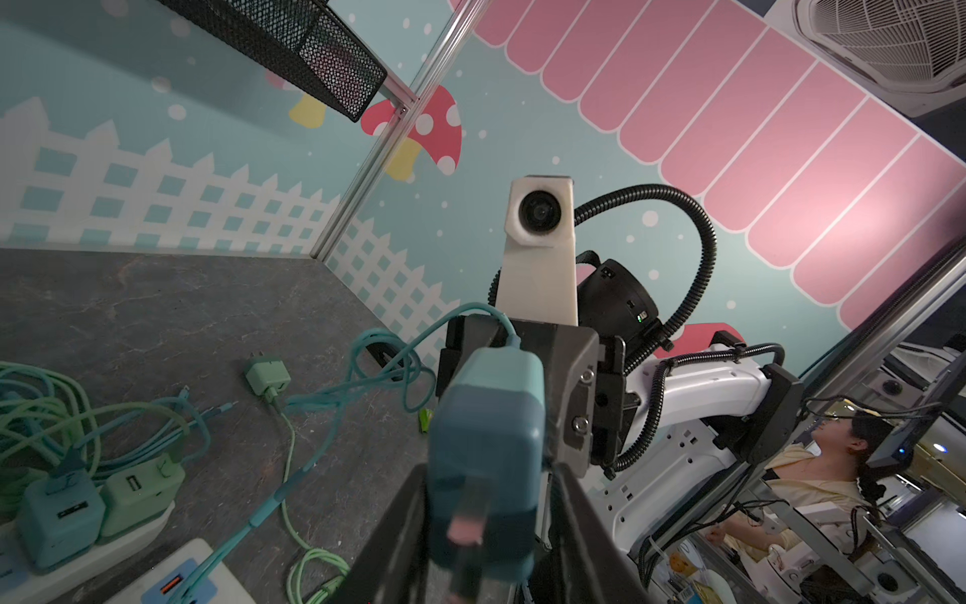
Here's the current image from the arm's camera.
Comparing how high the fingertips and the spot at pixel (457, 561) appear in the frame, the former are higher.
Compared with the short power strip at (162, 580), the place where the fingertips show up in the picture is higher.
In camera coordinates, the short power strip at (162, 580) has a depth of 245 millimeters.
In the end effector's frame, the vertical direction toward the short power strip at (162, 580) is down.
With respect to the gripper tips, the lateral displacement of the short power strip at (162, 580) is 236 millimeters left.
